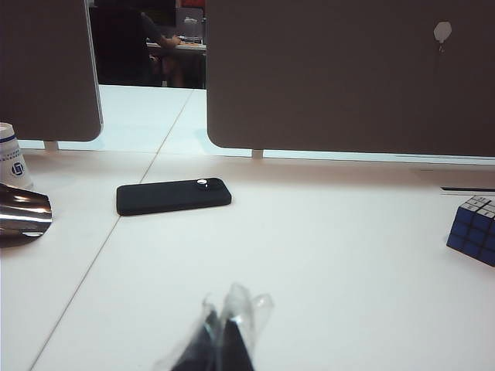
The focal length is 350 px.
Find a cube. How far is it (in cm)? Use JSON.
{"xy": [476, 230], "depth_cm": 42.3}
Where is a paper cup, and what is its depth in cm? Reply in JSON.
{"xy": [11, 158], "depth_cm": 49.4}
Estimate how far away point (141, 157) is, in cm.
68.5
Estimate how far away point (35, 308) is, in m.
0.323
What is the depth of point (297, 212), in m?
0.515
